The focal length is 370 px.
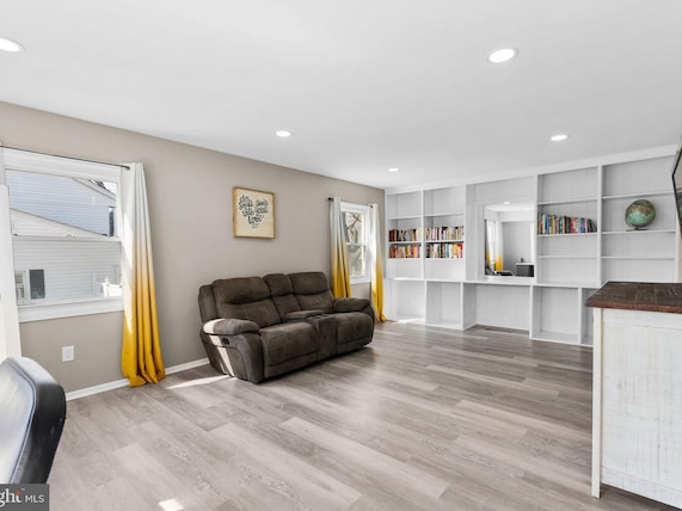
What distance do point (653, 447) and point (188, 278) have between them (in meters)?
3.96

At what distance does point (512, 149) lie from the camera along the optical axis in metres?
4.20

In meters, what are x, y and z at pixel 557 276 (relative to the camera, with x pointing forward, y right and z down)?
(5.14, 3.08, 0.30)

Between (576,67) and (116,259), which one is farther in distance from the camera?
(116,259)

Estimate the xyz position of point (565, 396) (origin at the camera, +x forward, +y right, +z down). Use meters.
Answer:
(3.03, 1.89, 1.19)

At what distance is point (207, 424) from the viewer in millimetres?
2672

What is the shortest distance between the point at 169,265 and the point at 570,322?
520 cm

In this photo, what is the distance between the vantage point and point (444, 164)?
4.88 meters

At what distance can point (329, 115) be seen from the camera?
3.17 m

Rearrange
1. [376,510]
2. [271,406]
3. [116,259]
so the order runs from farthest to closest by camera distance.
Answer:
[116,259] → [271,406] → [376,510]

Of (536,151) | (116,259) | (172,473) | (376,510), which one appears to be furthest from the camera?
(536,151)

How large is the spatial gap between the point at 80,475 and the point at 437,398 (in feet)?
8.11

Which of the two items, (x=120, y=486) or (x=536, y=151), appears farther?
(x=536, y=151)

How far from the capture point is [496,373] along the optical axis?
366cm

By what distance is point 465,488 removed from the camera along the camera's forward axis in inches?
74.9

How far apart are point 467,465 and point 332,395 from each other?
52.3 inches

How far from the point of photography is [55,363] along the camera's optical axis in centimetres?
313

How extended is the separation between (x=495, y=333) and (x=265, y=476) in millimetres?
4291

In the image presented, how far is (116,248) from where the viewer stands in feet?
11.7

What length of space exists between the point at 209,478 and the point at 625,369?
7.34 ft

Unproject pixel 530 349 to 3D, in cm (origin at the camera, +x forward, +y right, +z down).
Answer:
(452, 237, 117)

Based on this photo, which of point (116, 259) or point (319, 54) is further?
point (116, 259)

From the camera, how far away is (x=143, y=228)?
3.54 m
